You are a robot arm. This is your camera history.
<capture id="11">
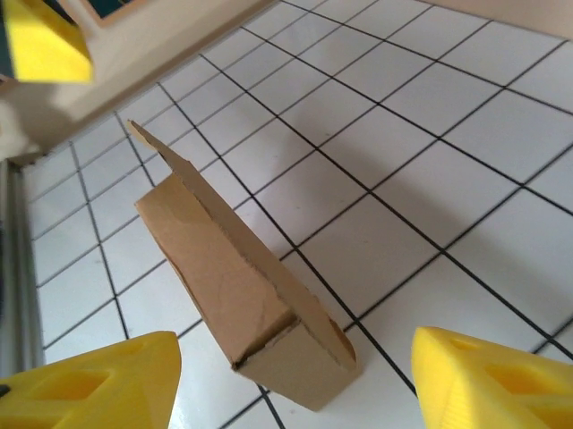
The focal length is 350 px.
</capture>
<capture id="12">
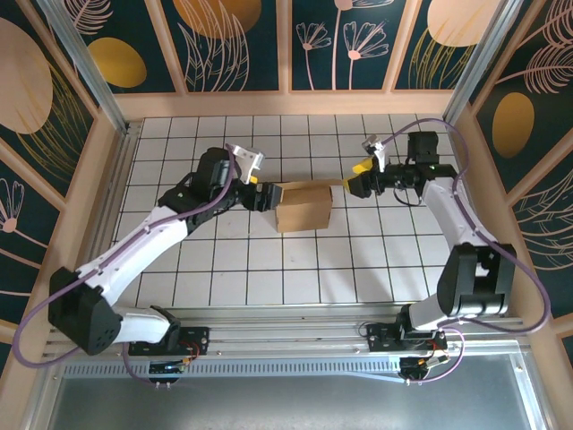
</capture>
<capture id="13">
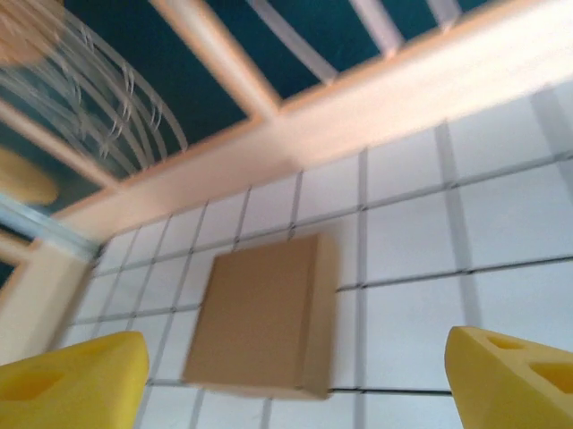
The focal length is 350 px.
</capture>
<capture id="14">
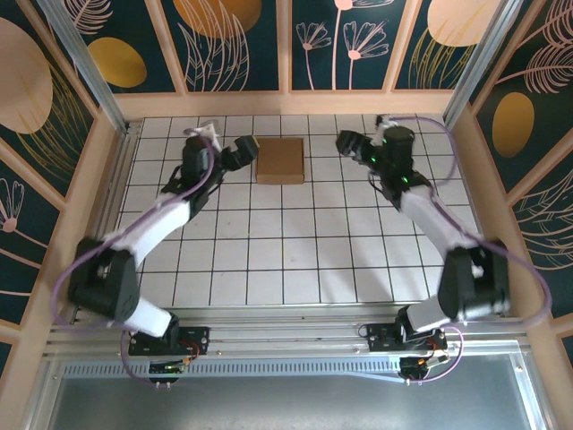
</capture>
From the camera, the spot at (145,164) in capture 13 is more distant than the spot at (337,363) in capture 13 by 233 mm.
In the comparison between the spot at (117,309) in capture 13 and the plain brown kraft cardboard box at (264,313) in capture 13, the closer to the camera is the plain brown kraft cardboard box at (264,313) in capture 13.
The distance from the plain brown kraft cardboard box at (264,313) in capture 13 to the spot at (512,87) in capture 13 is 353 mm.
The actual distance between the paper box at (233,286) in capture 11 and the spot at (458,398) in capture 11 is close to 130 mm.
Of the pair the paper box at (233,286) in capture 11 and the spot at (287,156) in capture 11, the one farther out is the spot at (287,156) in capture 11.
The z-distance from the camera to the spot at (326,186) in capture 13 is 478 mm.
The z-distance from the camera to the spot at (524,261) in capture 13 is 292 mm.
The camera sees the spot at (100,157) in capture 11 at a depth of 601 mm.
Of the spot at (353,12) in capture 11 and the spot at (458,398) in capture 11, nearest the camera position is the spot at (458,398) in capture 11.
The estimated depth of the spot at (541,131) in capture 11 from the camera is 352 mm.
